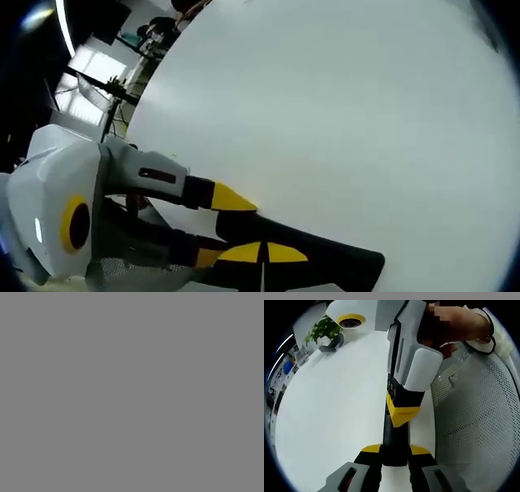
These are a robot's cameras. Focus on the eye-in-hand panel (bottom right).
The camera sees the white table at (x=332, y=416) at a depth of 145 mm.
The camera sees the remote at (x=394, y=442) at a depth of 104 mm.
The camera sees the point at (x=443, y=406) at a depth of 162 mm.
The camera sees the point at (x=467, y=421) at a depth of 102 mm.
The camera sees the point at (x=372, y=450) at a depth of 86 mm.
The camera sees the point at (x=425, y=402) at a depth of 159 mm.
